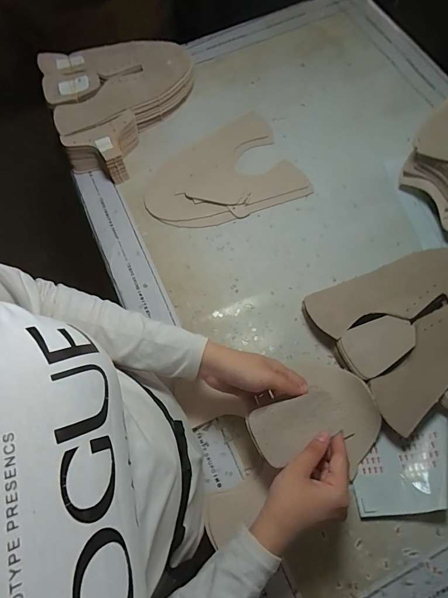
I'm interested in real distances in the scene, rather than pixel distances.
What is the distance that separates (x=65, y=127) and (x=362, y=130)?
52.7cm

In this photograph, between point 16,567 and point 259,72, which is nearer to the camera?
point 16,567

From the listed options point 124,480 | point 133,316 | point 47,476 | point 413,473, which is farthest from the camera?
point 413,473

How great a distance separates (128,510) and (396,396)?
14.05 inches

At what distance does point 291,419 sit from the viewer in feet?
1.226

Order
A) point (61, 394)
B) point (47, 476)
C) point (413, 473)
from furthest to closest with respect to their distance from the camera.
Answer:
point (413, 473) → point (61, 394) → point (47, 476)

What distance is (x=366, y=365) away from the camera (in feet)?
1.447

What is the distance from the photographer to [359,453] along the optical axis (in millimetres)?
437

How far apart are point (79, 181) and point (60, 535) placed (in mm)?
572

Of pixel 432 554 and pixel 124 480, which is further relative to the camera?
pixel 432 554

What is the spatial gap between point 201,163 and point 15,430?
1.759ft

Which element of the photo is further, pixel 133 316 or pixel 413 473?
pixel 413 473

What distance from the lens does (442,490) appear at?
0.401 meters

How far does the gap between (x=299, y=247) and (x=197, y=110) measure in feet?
1.116

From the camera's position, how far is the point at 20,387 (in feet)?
0.561

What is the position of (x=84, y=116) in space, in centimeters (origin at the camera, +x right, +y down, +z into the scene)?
(-23.9, -31.4, 57.9)

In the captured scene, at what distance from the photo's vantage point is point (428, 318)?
45.8cm

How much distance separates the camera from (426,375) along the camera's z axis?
0.435 meters

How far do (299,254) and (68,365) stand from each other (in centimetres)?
41.5

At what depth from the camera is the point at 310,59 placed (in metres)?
0.684

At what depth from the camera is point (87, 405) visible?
0.642 ft

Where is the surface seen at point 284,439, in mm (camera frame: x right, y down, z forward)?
(67, 155, 373)

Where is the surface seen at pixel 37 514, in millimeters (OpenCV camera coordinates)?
(-85, 98, 154)
